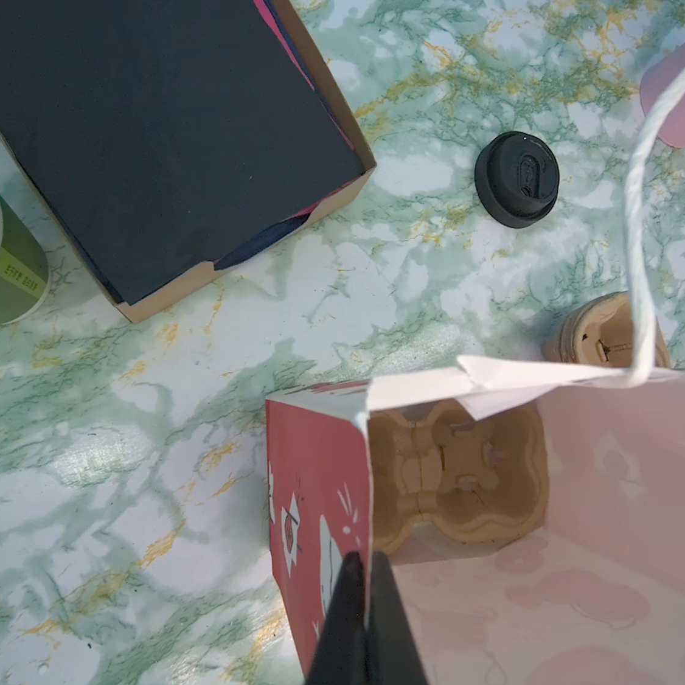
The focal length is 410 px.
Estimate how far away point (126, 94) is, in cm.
27.1
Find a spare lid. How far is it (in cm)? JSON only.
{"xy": [517, 178], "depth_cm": 40.1}
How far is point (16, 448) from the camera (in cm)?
26.7
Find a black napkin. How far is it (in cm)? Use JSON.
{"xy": [144, 126], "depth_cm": 27.2}
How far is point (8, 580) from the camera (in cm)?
25.9
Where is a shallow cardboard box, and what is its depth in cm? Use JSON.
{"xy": [357, 183], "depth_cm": 32.9}
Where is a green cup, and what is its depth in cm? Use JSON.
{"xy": [12, 271], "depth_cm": 22.1}
